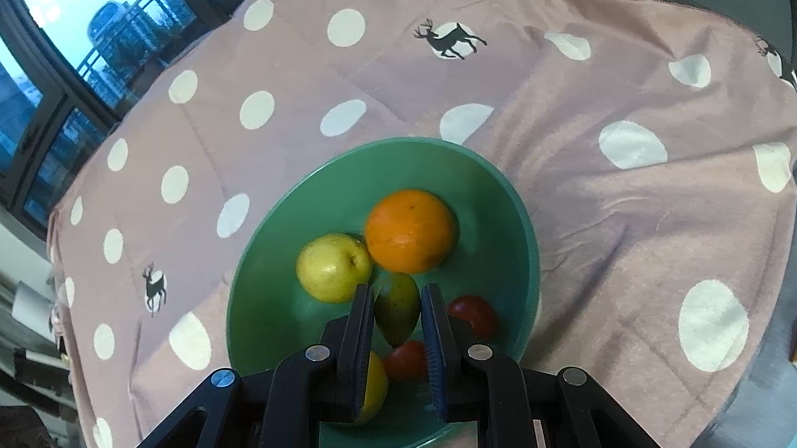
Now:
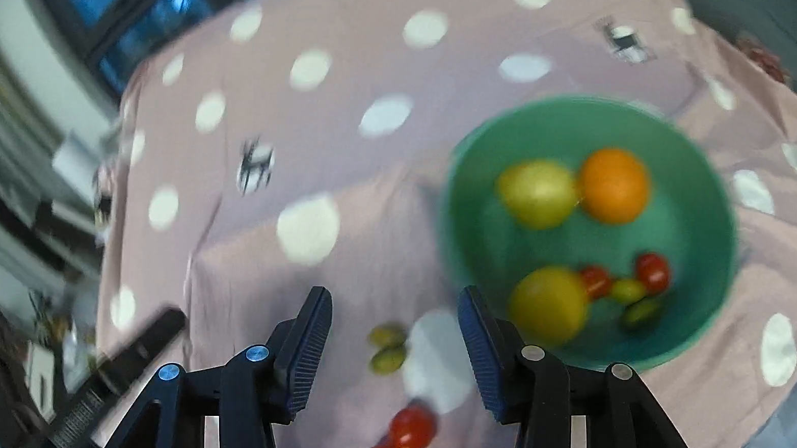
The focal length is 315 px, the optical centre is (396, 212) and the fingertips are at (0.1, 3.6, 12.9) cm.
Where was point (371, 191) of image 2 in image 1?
[218, 297]
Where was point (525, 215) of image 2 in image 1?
[321, 296]
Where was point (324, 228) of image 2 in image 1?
[200, 336]
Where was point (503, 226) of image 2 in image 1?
[316, 305]
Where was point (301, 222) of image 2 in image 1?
[185, 336]
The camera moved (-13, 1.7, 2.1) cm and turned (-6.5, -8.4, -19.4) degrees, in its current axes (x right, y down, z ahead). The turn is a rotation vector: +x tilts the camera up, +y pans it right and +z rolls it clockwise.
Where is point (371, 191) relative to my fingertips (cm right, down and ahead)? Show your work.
Same point in image 1: (218, 297)
Lens distortion: too large to triangulate
Depth by eye: about 28.5 cm
Right of the camera = (x - centre x) * depth / focal length = (371 - 396) * 28.5 / 315 = -2.3 cm
Down from the camera = (y - centre y) * depth / focal length = (191 - 212) * 28.5 / 315 = -1.9 cm
From the fingertips = (right, down, depth) - fingertips = (-2.3, -1.9, 28.5) - (0.1, 3.6, 12.9) = (-2.4, -5.5, 15.6) cm
Would closing now pinch that exact spot? no
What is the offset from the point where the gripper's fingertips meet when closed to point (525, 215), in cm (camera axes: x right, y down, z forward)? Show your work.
Same point in image 1: (321, 296)
Lens distortion: too large to triangulate
Depth by eye: about 21.4 cm
Right of the camera: about 9.3 cm
Down from the camera: about 0.3 cm
From the fingertips = (right, down, depth) - fingertips = (9.3, 0.3, 21.4) - (0.1, 3.6, 12.9) = (9.2, -3.3, 8.5) cm
Would closing now pinch that exact spot? no
